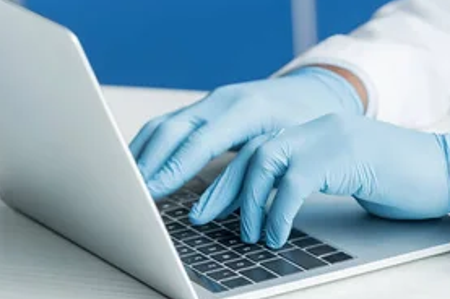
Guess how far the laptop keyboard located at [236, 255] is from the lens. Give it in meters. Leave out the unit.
1.45
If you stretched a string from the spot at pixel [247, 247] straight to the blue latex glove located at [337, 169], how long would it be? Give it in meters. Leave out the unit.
0.08
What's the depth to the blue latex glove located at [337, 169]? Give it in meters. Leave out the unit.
1.47
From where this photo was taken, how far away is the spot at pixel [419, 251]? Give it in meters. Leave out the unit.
1.46
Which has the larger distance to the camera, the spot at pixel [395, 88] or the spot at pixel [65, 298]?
spot at pixel [395, 88]
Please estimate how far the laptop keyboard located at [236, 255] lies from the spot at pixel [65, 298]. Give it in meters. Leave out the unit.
0.12
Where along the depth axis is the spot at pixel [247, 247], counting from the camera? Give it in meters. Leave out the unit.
1.46
